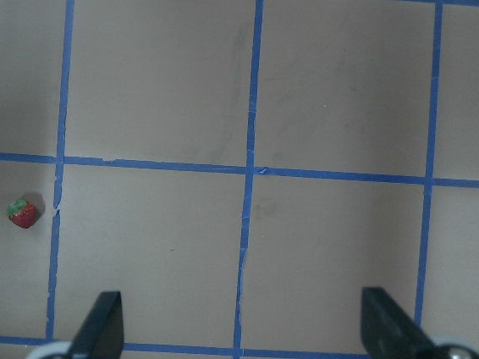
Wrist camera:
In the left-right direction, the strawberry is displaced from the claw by 240 mm to the left.
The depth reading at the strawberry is 473 mm.
